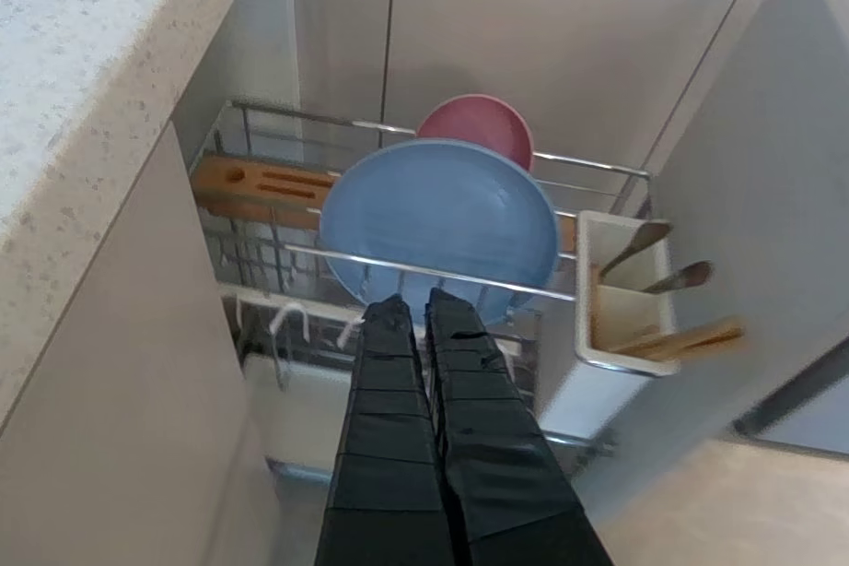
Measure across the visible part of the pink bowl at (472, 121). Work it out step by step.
Physical size ≈ 9.4 cm
Edge pixels: (434, 109), (531, 140)
Apparent size = √((531 - 434)² + (140 - 109)²) = 102 px
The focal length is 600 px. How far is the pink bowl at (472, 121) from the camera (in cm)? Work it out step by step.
Depth = focal length · physical size / apparent size = 600 · 9.4 / 102 = 55.3 cm
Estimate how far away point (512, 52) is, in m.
0.622
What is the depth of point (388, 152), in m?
0.452
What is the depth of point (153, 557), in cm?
39.9
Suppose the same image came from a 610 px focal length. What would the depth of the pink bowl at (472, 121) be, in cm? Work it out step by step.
Depth = focal length · physical size / apparent size = 610 · 9.4 / 102 = 56.2 cm
